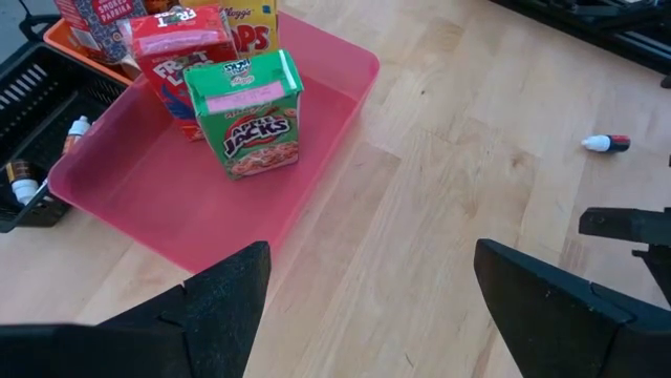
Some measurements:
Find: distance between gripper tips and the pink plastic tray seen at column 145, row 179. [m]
The pink plastic tray seen at column 145, row 179 is located 0.305 meters from the end effector's fingertips.
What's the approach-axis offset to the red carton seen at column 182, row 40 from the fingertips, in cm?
Looking down the gripper's axis, the fingertips are behind the red carton seen at column 182, row 40 by 17.0 centimeters.
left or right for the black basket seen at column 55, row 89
To grasp the black basket seen at column 55, row 89, the jaws have to slide left.
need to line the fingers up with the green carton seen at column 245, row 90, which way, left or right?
Relative to the gripper, the green carton seen at column 245, row 90 is on the left.
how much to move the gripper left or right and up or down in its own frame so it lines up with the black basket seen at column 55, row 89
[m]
To line the gripper up with the black basket seen at column 55, row 89 in its own frame, it should move 0.299 meters to the left and 0.037 meters up.
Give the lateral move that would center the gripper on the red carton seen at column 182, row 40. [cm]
The left-right offset of the red carton seen at column 182, row 40 with respect to the end effector is 12.3 centimeters to the left.
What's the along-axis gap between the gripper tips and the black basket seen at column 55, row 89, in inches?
The black basket seen at column 55, row 89 lies ahead of the gripper tips, along the gripper axis, by 10.2 inches.
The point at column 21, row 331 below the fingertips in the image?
Yes.
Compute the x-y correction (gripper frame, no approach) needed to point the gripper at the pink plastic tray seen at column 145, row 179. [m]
The in-plane displacement from the gripper axis to the pink plastic tray seen at column 145, row 179 amounts to 0.203 meters to the left and 0.047 meters down.
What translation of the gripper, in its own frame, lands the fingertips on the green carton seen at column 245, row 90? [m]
The fingertips will meet the green carton seen at column 245, row 90 after a gripper-frame move of 0.076 meters to the left, 0.041 meters up and 0.152 meters forward.
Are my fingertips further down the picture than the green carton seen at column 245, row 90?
Yes.
